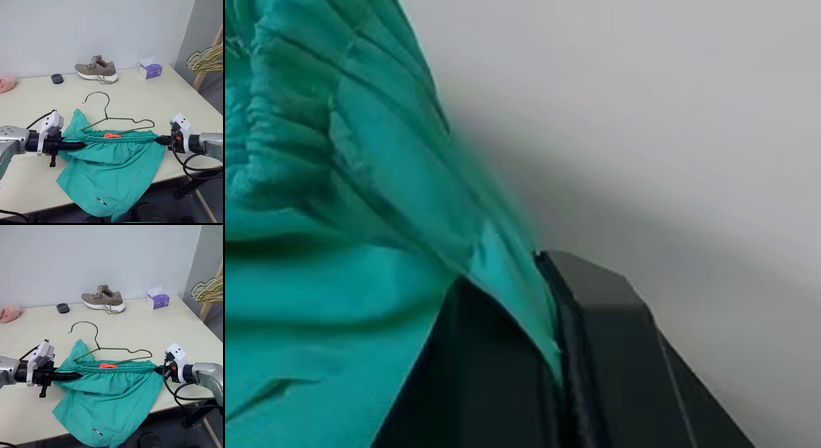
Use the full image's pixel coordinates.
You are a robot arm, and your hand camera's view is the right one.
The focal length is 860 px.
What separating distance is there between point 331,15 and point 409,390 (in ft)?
0.10

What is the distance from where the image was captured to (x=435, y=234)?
0.07 m

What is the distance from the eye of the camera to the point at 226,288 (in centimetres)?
11.9

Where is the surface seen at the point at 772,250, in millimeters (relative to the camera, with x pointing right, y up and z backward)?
(47, -5, -168)

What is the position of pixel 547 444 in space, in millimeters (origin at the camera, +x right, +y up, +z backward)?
(2, -16, -65)

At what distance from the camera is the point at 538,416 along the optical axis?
6.6 cm

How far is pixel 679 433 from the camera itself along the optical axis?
0.07m

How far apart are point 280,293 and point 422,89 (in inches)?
2.06

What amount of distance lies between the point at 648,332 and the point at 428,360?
1.9 cm

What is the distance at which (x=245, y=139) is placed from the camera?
76 mm

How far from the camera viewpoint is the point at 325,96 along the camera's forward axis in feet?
0.24

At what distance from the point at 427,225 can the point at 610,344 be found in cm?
1.8

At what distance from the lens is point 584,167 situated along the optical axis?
177mm

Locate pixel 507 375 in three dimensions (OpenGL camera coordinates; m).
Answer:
(-0.001, -0.012, -0.068)

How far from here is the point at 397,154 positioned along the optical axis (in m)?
0.07

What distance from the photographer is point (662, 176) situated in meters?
0.18
